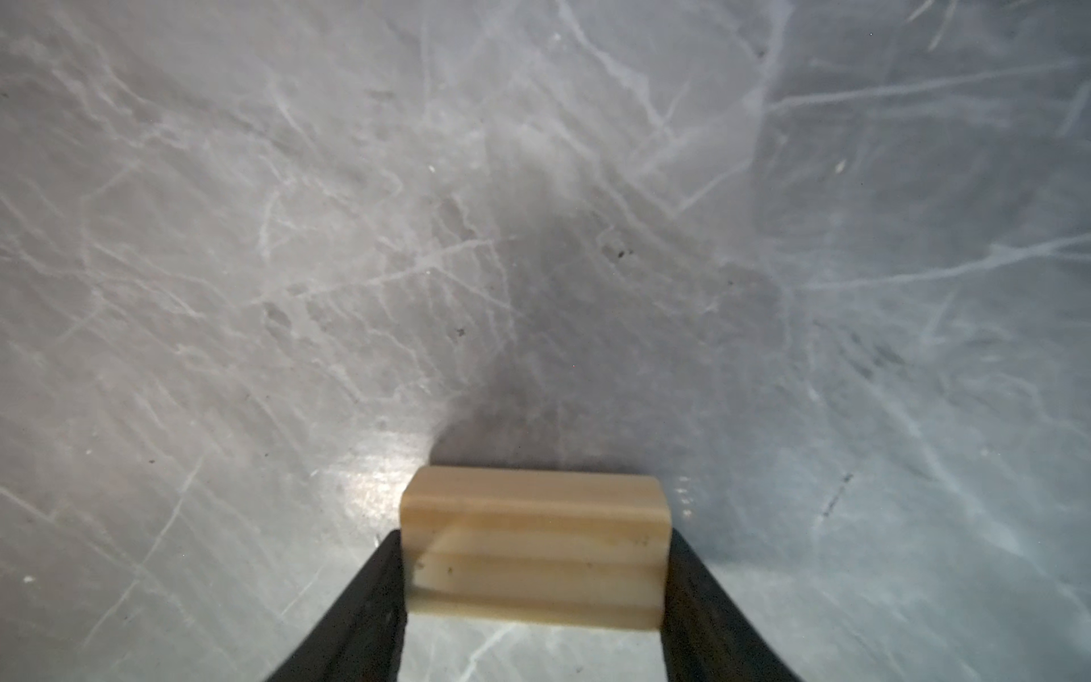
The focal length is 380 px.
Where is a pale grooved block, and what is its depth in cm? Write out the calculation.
Location: (520, 545)
Endpoints: (402, 538), (667, 554)
Span in the image = √((667 - 402)² + (554 - 538)²) = 265 px
Real span ≈ 5.8 cm
Depth = focal length · real span / span in the image = 380 · 5.8 / 265 = 8.3 cm
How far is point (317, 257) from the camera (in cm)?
9.4
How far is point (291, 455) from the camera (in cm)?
10.3
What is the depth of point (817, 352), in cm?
9.3
